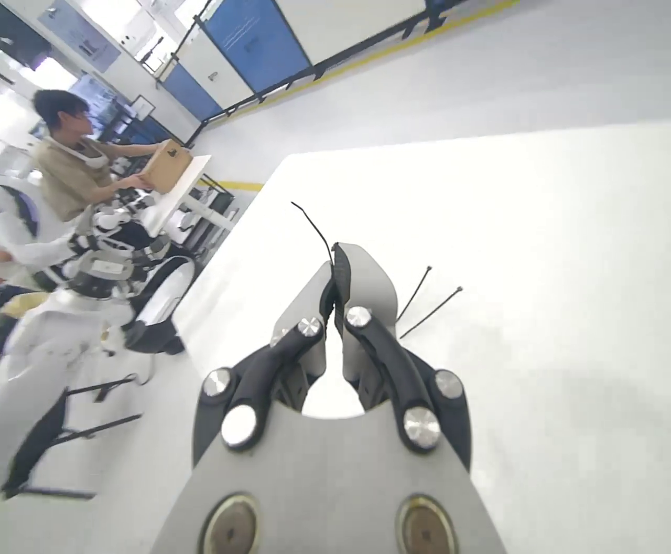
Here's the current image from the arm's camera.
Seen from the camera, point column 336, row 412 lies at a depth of 28.6 cm.
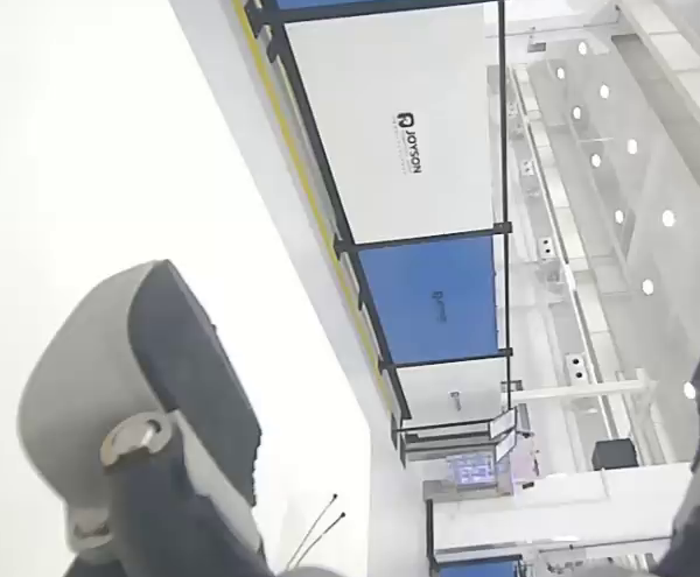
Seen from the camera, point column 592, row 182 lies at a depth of 557.9 cm.
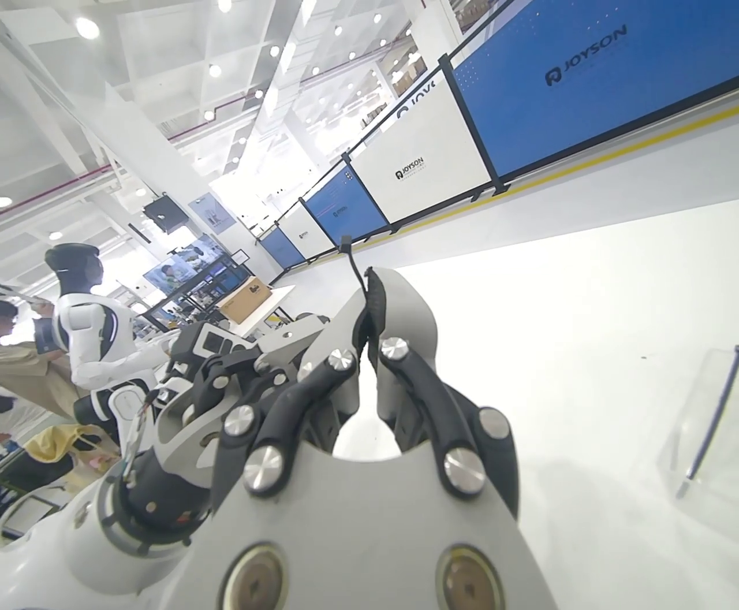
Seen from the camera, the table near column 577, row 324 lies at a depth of 28.0 cm.
